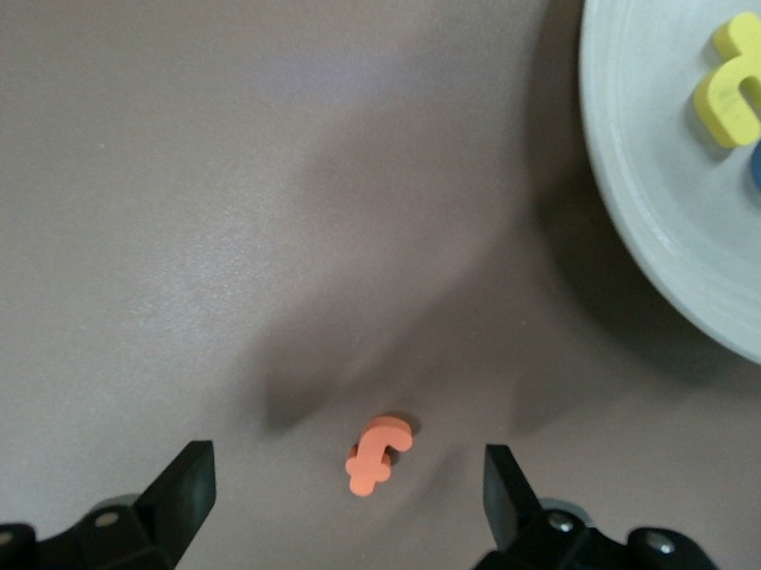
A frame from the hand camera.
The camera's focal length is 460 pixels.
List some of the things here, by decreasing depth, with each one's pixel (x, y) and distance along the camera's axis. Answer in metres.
- orange foam letter: [368, 464]; 0.168 m
- white round plate: [687, 208]; 0.150 m
- yellow foam letter: [723, 99]; 0.138 m

